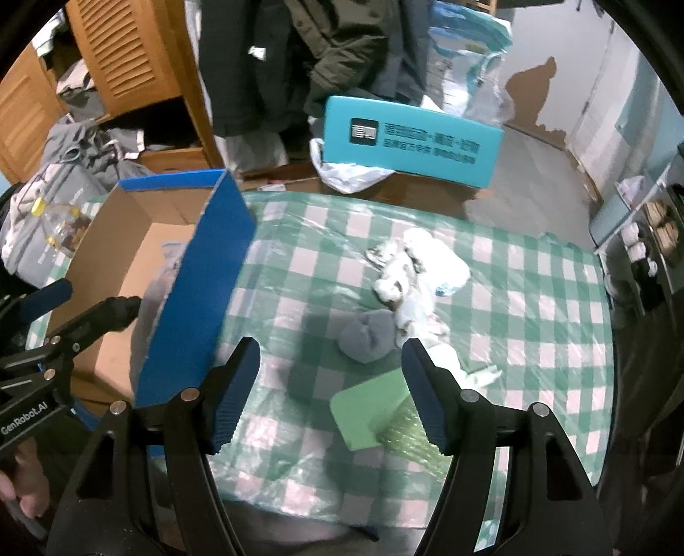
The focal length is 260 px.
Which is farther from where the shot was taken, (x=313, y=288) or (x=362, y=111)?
(x=362, y=111)

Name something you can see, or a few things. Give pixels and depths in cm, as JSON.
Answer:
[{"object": "tabletop", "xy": [535, 300], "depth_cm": 29.7}]

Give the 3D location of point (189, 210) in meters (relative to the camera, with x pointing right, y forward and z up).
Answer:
(-0.204, 0.332, 0.095)

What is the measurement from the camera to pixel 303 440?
0.775 feet

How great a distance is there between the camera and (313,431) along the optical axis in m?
0.243

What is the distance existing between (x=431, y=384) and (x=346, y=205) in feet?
1.012

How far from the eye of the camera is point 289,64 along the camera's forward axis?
1.314 ft

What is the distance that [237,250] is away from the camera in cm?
30.7

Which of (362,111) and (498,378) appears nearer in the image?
(498,378)

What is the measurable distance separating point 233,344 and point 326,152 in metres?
0.384

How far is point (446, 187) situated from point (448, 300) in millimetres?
306

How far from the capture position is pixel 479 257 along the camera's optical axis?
325 millimetres

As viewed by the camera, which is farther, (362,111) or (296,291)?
(362,111)

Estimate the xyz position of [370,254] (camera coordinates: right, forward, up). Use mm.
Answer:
(48, 322, 27)

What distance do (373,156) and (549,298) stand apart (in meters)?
0.395

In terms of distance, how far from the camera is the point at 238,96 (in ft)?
1.443

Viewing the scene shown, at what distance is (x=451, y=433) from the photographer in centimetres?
6.1

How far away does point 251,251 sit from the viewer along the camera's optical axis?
13.14 inches
